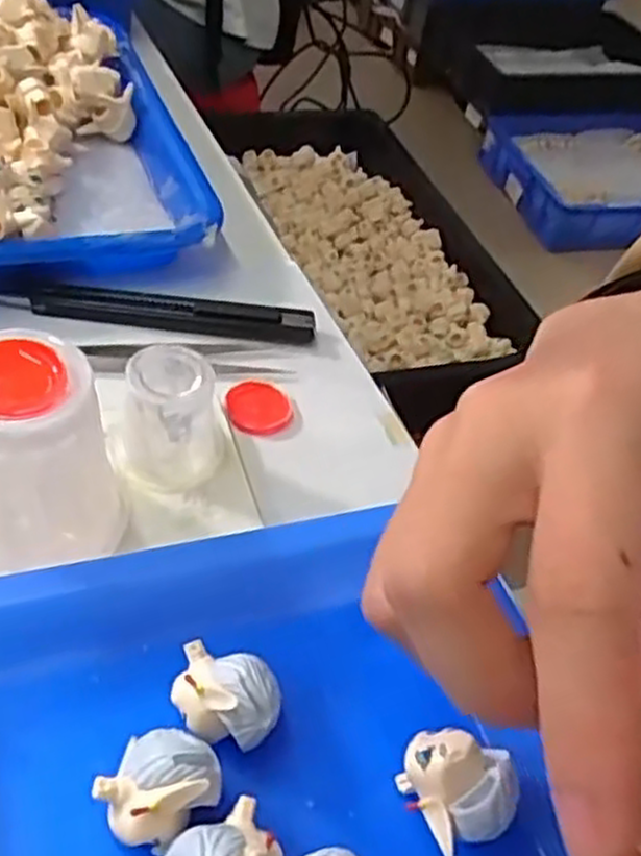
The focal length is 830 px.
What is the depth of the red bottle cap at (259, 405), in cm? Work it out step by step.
Edge pixels: (225, 408), (293, 408)
True size ≈ 2.6 cm
Size in pixels = 293 - 225 = 68 px
Depth = focal length * true size / size in pixels = 830 * 2.6 / 68 = 31.7 cm
